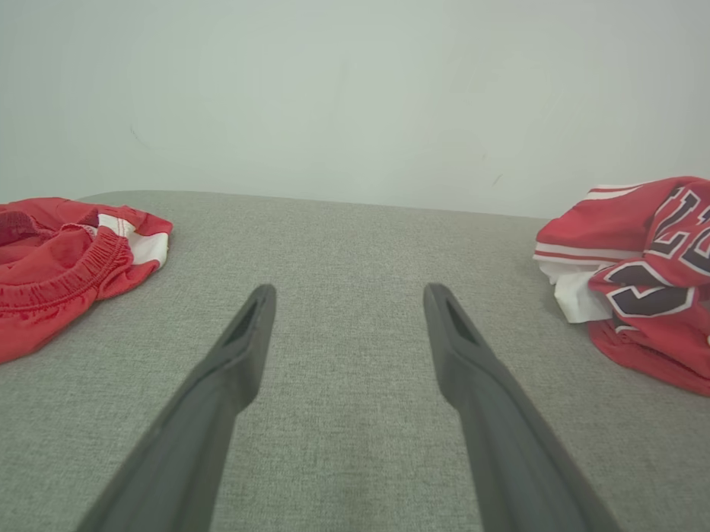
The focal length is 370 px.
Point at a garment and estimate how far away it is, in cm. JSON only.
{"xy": [681, 260], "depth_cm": 21.3}
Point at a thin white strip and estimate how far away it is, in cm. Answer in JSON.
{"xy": [606, 253], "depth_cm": 26.7}
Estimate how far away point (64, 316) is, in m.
0.23
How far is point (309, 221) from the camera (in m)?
0.39
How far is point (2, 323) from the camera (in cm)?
21.4
